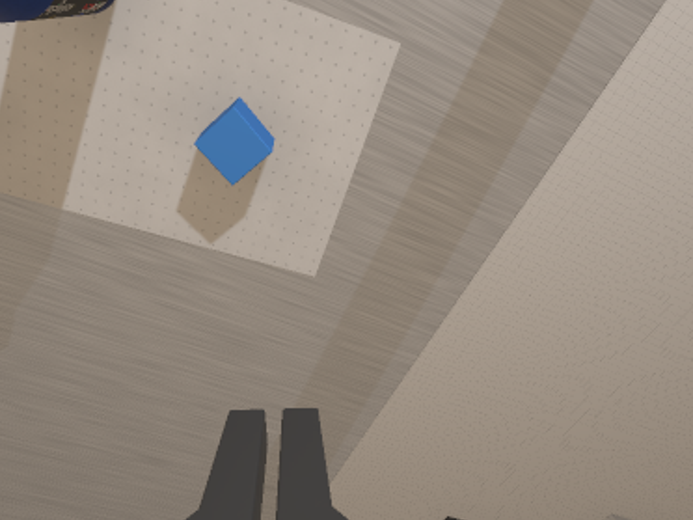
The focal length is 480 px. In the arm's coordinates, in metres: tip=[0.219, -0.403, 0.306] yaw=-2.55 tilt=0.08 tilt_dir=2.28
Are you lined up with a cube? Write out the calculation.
Cube: pixel (235, 142)
Going straight down, the gripper lands at: (290, 128)
Offset right in the image: about -0.040 m
Offset up in the image: about 0.000 m
Image right, in the arm's axes = (cos(yaw), sin(yaw)) = (cos(-2.55), sin(-2.55)) = (-0.830, -0.558)
Image up, in the arm's axes = (-sin(yaw), cos(yaw)) = (0.558, -0.830)
Move = offset right * image right + offset up * image up = -0.040 * (-0.830, -0.558) + 0.000 * (0.558, -0.830) = (0.033, 0.022) m
New position = tip + move = (0.219, -0.403) + (0.033, 0.022) = (0.252, -0.381) m
Distance to move = sqrt(0.033^2 + 0.022^2) = 0.040 m
Lined up (within 0.02 m)? 0.040 >= 0.02, so no
